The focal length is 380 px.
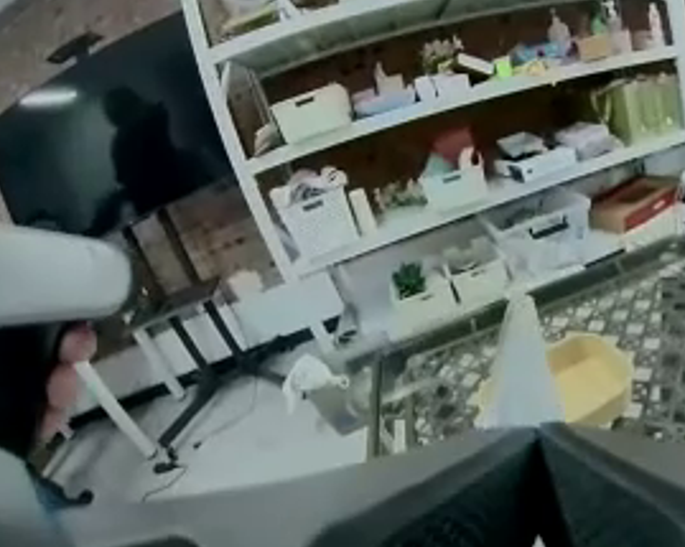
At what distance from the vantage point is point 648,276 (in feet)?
1.602

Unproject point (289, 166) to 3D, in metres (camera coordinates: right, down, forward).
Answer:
(-0.280, -0.514, 1.993)

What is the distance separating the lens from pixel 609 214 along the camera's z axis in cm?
150.7

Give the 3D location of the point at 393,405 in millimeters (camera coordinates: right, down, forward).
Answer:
(62, 188, 553)

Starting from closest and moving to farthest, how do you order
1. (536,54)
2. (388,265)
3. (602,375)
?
(602,375), (536,54), (388,265)

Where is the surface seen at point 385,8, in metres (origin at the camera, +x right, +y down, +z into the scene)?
(0.077, -0.953, 1.265)

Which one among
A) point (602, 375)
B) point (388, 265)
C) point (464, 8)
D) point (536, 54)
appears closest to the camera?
point (602, 375)

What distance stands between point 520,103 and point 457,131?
56.4 cm

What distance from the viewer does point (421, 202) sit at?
1698 millimetres

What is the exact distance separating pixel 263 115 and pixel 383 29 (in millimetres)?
727

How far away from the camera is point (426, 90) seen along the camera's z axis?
1.392 metres

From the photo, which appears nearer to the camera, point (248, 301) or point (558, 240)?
point (558, 240)

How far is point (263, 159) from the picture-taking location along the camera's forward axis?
147.2 centimetres

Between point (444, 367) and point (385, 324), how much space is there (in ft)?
3.917

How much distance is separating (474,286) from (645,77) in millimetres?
1259

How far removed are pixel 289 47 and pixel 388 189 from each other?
2.456ft

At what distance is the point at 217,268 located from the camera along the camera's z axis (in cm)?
233.0

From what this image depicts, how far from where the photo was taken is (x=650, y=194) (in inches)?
58.57

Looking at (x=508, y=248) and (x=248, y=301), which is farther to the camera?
(x=248, y=301)

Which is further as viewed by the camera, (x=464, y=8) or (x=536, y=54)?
(x=464, y=8)

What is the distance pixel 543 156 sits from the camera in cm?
133.3

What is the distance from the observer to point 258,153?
1.483 meters

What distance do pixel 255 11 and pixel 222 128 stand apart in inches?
18.18
